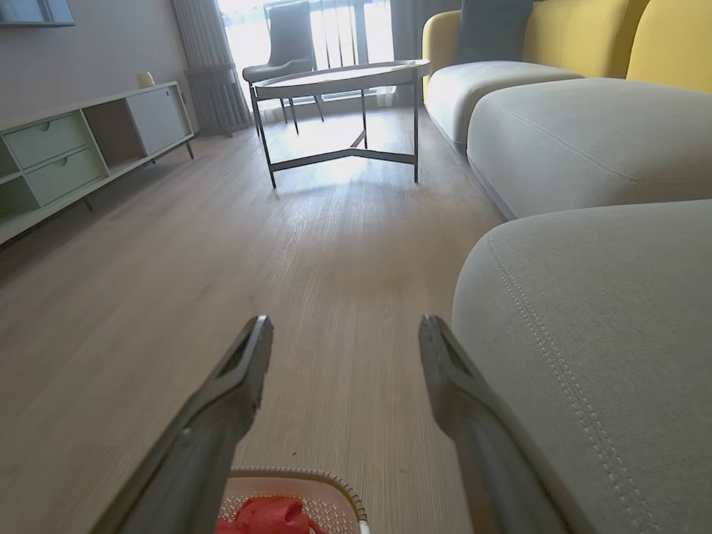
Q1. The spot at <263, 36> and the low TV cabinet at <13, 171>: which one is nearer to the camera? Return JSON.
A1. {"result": "low TV cabinet at <13, 171>"}

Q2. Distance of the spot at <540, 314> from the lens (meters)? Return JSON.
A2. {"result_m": 0.349}

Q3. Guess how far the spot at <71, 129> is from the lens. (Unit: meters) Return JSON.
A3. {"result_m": 1.541}

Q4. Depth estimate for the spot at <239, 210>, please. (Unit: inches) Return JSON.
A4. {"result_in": 61.9}

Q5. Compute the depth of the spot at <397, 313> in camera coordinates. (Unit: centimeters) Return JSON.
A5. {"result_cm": 88.0}

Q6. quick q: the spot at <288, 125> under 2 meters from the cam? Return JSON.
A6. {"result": false}

